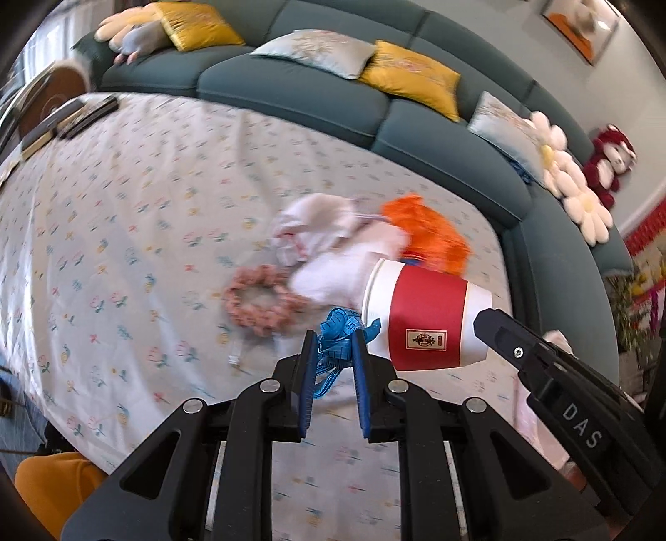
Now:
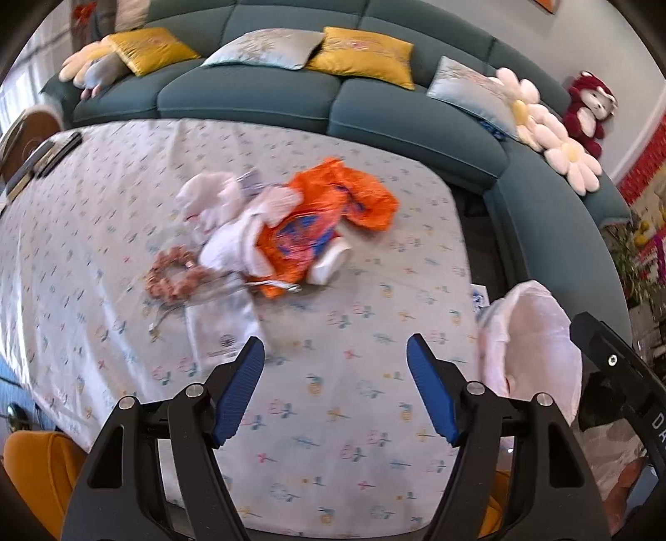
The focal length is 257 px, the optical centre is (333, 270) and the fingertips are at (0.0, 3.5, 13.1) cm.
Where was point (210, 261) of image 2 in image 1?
[308, 290]
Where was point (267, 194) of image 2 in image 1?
[380, 230]
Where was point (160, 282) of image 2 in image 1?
[247, 307]
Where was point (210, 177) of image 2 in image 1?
[327, 200]
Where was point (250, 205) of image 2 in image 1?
[362, 238]
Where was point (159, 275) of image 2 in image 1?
[241, 297]
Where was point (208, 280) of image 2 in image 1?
[302, 311]
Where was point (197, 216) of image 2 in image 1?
[292, 235]
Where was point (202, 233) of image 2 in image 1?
[296, 255]
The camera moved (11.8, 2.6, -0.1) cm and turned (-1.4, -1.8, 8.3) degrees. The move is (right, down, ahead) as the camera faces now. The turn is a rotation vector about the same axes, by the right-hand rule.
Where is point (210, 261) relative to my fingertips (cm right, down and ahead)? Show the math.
Same point in image 1: (308, 290)
Lens distortion: too large to triangulate
Depth by eye ~ 25.2 cm
Right of the camera ~ -13.2 cm
Down from the camera ~ -0.9 cm
Offset = (right, down, depth) - fingertips = (-13.2, -0.9, 25.2) - (0.0, 3.5, 13.1) = (-13.2, -4.4, 12.1) cm
Between the fingers? no
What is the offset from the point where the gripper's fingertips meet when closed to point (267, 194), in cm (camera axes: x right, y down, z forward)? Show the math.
Same point in image 1: (380, 230)
Lens distortion: small
Corrected for the turn = (380, 230) rotated by (1.4, 1.8, -8.3) degrees = (382, 216)
Shift in x = 382 - 267 = 115 px
Pixels from centre = 382 - 333 = 49 px
Depth = (focal length * move right - pixels from centre * move ahead) / shift = (257 * 11.8 - 49 * (-0.1)) / 115 = (3032.6 - (-4.9)) / 115 = 3037.5 / 115 = 26.4 cm
Right of the camera ~ -7.2 cm
Down from the camera ~ -8.2 cm
Offset = (right, down, depth) - fingertips = (-7.2, -8.2, 26.4) - (0.0, 3.5, 13.1) = (-7.2, -11.7, 13.3) cm
Between the fingers? no
